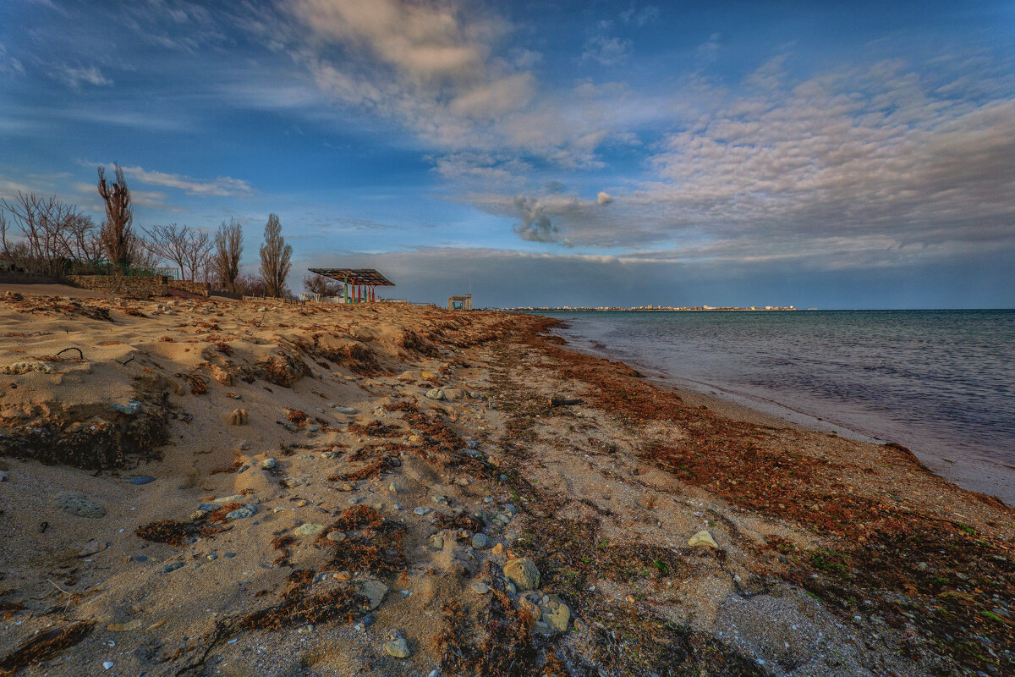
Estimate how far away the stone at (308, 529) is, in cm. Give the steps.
Edges: (294, 530), (323, 527)
Real size ≈ 22.4 cm
Size in pixels = √((323 − 294)² + (530 − 527)²) = 29 px
Focal length ≈ 370 px
Distance = focal length × real size / size in pixels = 370 × 22.4 / 29 = 285.8 cm
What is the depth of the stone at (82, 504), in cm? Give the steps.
Edges: (53, 498), (105, 513)
Real size ≈ 35.4 cm
Size in pixels = √((105 − 53)² + (513 − 498)²) = 54 px
Distance = focal length × real size / size in pixels = 370 × 35.4 / 54 = 242.6 cm
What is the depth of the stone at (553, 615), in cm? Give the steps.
Edges: (556, 596), (556, 631)
Real size ≈ 23.4 cm
Size in pixels = 631 − 596 = 35 px
Distance = focal length × real size / size in pixels = 370 × 23.4 / 35 = 247.4 cm
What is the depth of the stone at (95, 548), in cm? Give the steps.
Edges: (77, 554), (109, 543)
Real size ≈ 19.7 cm
Size in pixels = √((109 − 77)² + (554 − 543)²) = 34 px
Distance = focal length × real size / size in pixels = 370 × 19.7 / 34 = 214.4 cm
